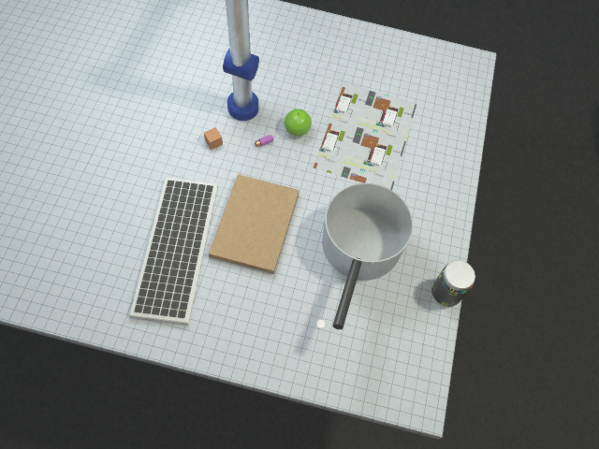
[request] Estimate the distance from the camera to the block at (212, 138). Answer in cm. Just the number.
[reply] 155
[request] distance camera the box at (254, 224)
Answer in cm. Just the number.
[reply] 146
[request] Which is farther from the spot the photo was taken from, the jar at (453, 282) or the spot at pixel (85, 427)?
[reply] spot at pixel (85, 427)
